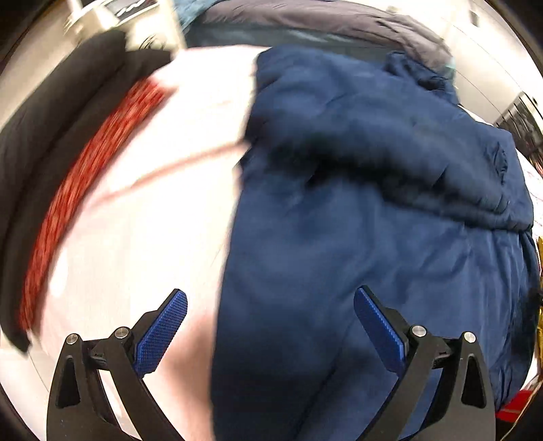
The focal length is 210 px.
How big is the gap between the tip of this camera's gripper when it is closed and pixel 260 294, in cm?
4.1

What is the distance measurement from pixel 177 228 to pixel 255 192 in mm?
88

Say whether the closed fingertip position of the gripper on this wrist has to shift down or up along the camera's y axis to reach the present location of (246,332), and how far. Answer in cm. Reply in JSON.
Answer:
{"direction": "down", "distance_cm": 5.0}

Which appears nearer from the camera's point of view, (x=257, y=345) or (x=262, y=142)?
(x=257, y=345)

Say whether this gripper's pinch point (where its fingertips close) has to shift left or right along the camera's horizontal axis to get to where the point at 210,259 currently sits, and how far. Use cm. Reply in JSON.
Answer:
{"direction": "left", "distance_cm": 5.7}

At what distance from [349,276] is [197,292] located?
138 mm

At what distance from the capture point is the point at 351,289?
0.531 ft

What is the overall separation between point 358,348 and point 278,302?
0.266ft

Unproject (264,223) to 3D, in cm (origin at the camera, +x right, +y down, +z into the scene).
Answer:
(-0.5, -0.5, 18.5)

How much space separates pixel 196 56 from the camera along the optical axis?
0.316 metres

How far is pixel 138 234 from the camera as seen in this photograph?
20.0 centimetres

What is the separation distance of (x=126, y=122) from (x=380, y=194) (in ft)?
1.155

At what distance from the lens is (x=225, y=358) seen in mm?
151

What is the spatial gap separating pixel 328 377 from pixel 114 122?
39.8 centimetres

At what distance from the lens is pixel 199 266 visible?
0.188 metres

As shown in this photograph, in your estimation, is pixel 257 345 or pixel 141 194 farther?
pixel 141 194

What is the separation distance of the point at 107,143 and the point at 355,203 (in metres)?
0.335

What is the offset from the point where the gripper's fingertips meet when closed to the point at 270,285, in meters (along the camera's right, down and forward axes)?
(0.000, 0.012, 0.037)

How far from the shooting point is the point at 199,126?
243mm

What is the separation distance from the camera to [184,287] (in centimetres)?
18.2

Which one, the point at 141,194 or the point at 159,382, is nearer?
the point at 159,382

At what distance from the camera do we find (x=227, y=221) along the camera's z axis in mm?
202

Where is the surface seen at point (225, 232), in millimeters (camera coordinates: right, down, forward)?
(-43, 4, 198)

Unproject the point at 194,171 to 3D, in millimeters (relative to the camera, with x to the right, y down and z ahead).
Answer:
(-88, -66, 223)

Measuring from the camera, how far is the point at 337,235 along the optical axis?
178mm
